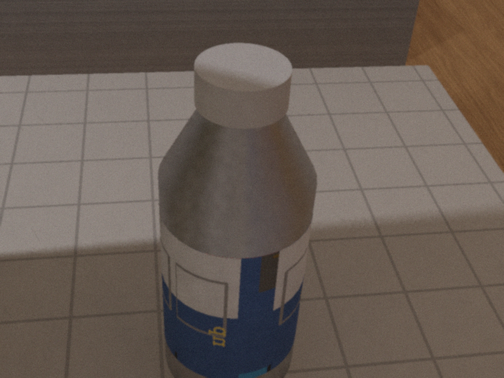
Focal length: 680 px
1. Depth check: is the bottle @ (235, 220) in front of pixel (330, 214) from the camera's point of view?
yes
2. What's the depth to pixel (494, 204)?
381mm
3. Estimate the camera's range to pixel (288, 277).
239mm
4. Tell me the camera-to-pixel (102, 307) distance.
309mm
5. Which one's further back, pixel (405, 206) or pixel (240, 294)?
pixel (405, 206)
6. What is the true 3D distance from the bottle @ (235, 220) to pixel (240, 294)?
33mm
